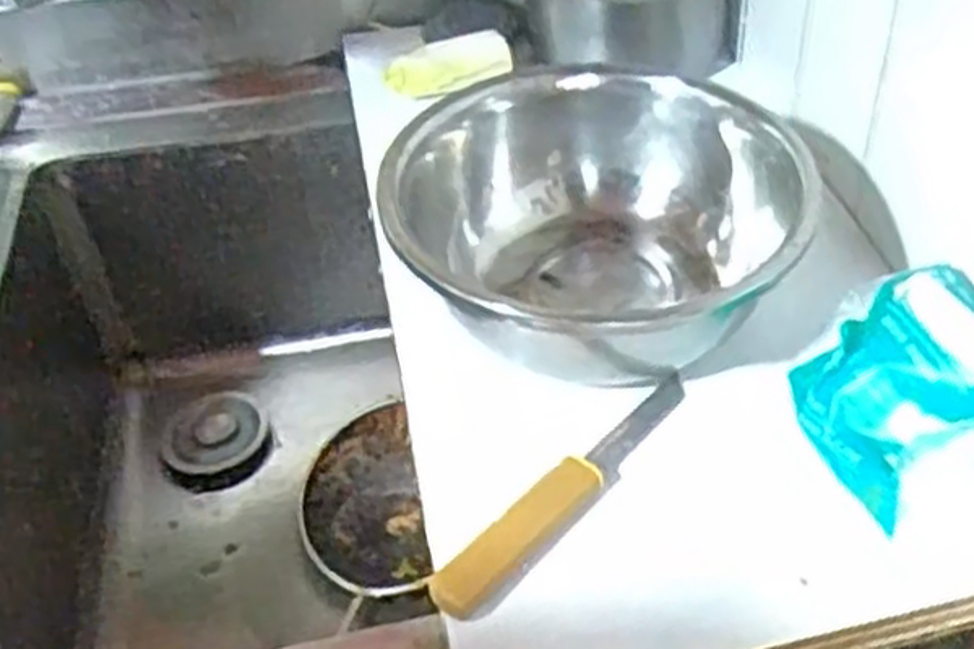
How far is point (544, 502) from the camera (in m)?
0.51
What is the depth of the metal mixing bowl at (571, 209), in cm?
60.6
